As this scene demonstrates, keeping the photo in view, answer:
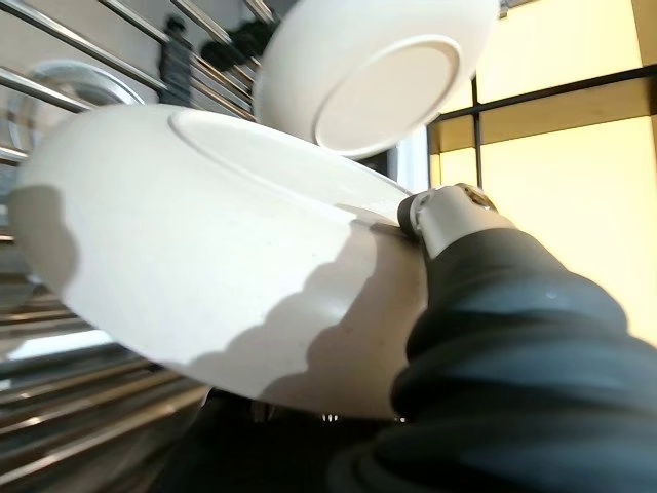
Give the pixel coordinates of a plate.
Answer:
(204, 277)

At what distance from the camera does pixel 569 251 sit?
15.23 inches

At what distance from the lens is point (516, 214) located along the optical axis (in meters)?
0.413

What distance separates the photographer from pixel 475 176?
0.440 m
